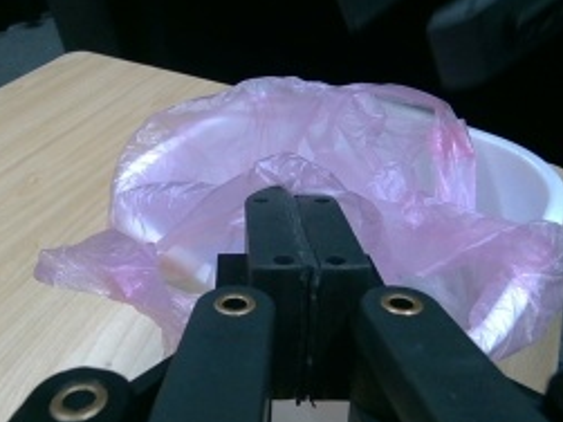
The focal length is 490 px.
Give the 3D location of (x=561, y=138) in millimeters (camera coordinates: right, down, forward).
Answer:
(789, -205, 1429)

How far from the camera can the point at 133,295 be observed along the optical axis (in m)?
0.140

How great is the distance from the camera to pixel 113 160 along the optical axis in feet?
1.464

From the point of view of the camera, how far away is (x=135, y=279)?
13.8 centimetres

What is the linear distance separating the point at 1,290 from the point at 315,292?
1.041ft

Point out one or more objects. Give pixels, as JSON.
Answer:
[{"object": "pink film", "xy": [400, 144]}]

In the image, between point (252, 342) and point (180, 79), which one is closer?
point (252, 342)

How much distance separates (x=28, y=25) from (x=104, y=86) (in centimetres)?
244.2

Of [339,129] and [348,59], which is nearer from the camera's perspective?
[339,129]

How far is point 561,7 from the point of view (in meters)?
0.147

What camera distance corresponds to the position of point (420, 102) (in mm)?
187

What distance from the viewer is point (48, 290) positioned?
0.327m

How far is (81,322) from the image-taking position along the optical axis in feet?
1.008

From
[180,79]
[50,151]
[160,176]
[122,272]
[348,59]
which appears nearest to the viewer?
[122,272]

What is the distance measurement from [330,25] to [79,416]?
4.311 ft

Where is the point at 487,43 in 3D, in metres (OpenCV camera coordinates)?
(0.058, -0.048, 0.143)

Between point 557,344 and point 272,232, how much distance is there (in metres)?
0.280

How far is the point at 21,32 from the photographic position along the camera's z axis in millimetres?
2468
